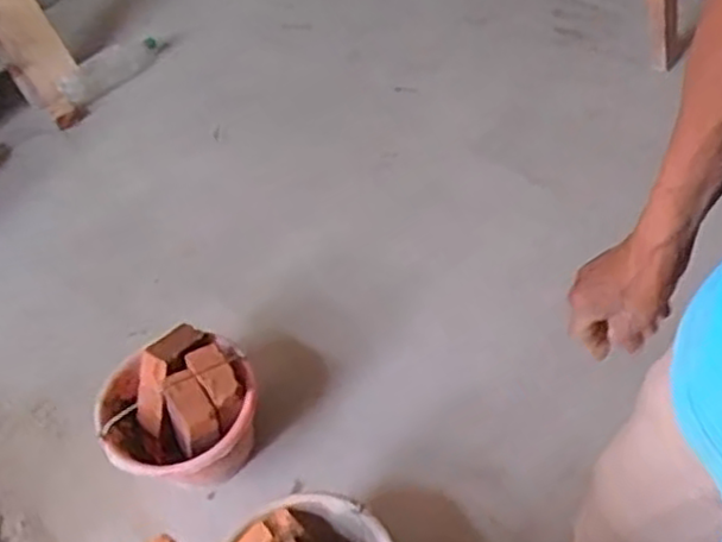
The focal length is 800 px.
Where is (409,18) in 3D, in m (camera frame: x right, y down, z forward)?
(0.114, -0.595, 1.882)

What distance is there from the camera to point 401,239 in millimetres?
1559

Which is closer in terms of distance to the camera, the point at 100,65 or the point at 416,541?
the point at 416,541

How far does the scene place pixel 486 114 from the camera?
5.478 ft

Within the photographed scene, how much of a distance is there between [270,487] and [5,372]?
53.5cm

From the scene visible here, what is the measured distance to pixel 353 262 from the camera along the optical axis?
1.53m

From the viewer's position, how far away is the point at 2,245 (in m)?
1.61

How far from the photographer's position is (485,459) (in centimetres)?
124.1

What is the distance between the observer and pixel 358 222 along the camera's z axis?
1578 mm

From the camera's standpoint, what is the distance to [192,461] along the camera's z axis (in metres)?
1.12

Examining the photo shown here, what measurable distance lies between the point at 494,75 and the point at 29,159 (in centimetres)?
102.3

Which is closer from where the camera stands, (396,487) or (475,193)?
(396,487)

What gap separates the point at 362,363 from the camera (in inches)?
54.12

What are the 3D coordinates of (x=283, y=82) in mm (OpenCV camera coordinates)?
(-179, -434, 1853)

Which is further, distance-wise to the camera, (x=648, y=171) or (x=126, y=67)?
(x=126, y=67)

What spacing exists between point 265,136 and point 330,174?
0.19 meters

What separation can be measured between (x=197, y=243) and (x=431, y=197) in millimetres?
467

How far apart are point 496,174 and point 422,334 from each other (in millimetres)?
412

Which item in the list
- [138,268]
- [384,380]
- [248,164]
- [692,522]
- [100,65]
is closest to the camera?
[692,522]

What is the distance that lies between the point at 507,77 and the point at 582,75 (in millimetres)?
163

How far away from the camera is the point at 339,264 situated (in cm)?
152.1

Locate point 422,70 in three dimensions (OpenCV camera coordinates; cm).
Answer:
(13.6, -44.4, 176.7)

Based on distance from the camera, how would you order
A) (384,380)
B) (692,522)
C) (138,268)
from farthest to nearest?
(138,268), (384,380), (692,522)
